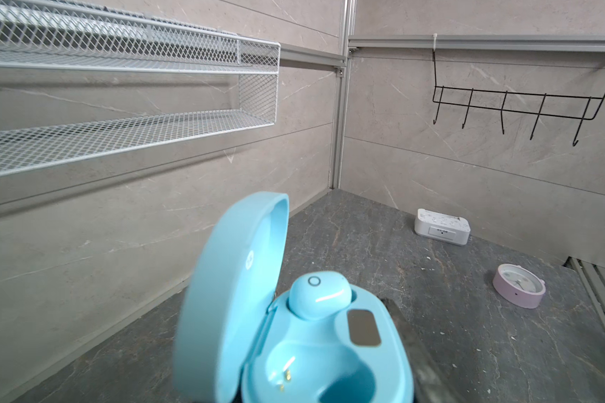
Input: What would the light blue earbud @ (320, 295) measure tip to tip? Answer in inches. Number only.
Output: 0.9
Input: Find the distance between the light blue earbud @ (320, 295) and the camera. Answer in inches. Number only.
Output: 3.2
